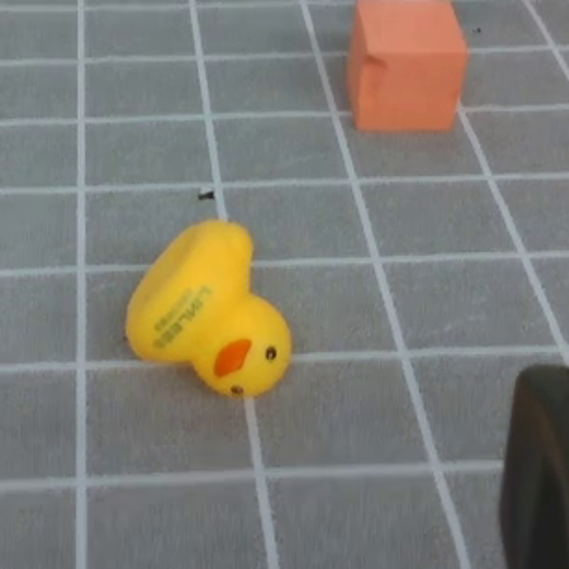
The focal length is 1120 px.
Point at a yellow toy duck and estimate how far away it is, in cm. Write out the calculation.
Pixel: (208, 312)
Endpoints: (146, 272), (292, 337)
Apparent size = sqrt((292 - 146)^2 + (337 - 272)^2) = 160 px
Real size: about 4.8 cm
Depth = focal length * real size / apparent size = 1120 * 4.8 / 160 = 33.6 cm
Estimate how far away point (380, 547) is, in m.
0.299
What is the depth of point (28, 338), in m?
0.353
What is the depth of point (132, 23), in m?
0.492
